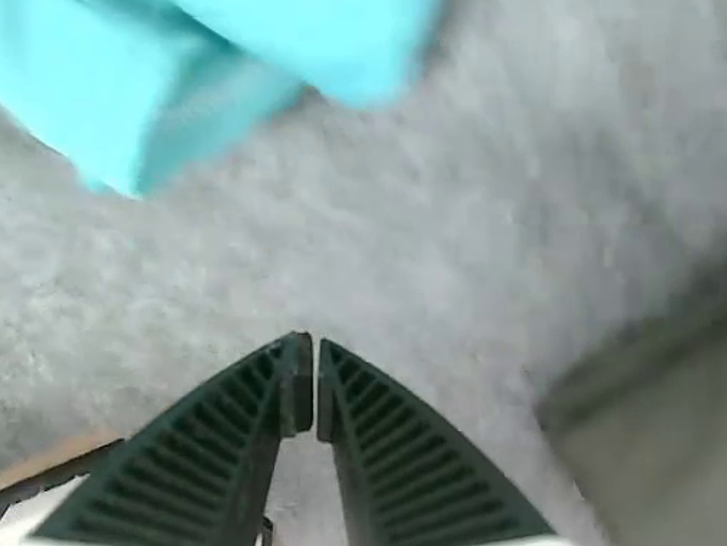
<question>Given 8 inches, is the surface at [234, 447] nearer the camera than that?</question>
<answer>yes</answer>
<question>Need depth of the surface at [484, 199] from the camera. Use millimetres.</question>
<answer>211 millimetres</answer>
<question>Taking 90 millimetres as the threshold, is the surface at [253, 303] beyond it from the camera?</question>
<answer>yes</answer>
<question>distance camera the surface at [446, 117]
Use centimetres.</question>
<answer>20.0 centimetres</answer>
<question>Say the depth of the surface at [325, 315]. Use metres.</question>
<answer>0.225 metres</answer>
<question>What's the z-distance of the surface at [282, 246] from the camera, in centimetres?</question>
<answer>21.5 centimetres</answer>
